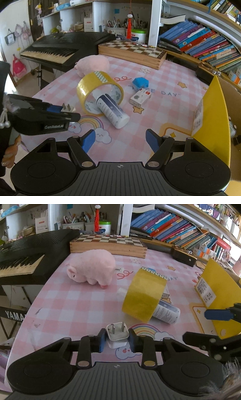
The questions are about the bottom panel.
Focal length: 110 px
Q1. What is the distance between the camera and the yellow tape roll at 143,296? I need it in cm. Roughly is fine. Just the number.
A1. 14

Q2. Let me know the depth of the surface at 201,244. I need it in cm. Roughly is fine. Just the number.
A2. 50

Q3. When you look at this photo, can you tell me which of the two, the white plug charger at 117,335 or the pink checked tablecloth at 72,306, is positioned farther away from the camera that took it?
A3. pink checked tablecloth

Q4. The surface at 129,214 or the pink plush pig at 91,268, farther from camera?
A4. surface at 129,214

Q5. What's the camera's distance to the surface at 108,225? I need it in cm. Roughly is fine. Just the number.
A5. 48

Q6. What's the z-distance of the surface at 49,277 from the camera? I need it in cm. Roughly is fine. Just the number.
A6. 27

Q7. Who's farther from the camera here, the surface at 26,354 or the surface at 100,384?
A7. surface at 26,354

